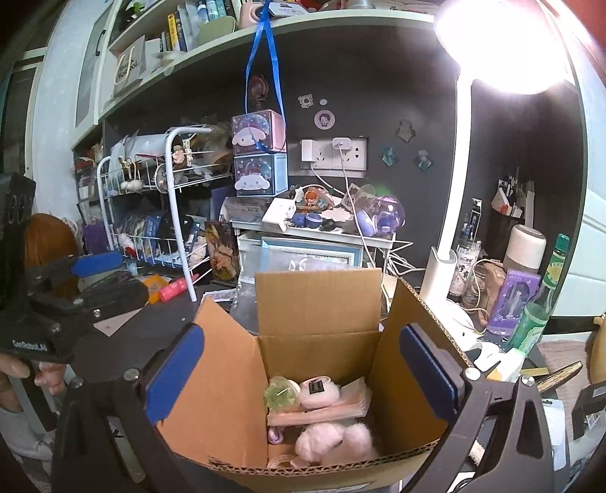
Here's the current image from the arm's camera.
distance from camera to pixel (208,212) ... 26.2 inches
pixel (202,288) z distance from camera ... 20.7 inches
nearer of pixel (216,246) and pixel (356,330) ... pixel (356,330)
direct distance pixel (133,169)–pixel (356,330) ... 21.0 inches
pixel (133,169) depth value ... 15.3 inches
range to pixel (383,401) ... 8.1 inches
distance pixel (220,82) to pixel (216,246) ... 16.5 inches
